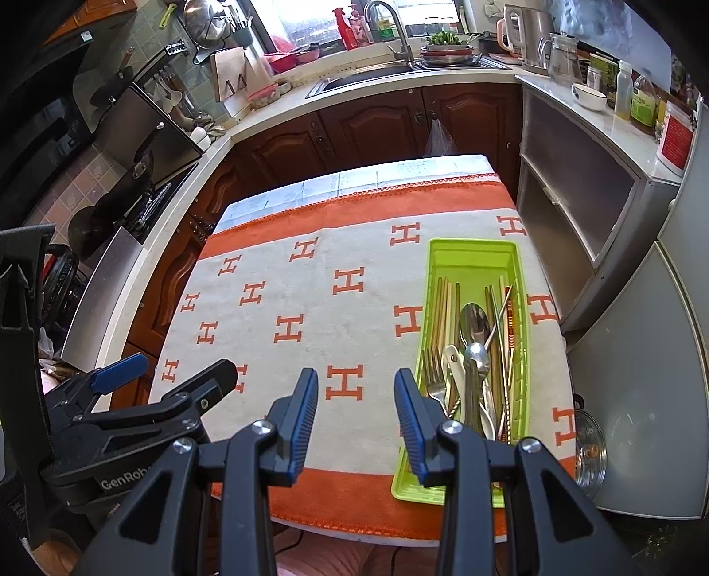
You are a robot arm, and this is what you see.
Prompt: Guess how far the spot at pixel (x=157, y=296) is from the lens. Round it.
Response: 53 centimetres

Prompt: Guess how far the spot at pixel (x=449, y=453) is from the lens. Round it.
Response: 7 centimetres

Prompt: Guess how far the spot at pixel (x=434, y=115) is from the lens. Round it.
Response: 74 centimetres

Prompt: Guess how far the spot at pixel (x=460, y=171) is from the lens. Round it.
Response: 46 centimetres

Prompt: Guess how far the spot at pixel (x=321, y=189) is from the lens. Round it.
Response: 55 centimetres

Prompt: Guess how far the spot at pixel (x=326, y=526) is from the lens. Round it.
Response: 22 centimetres

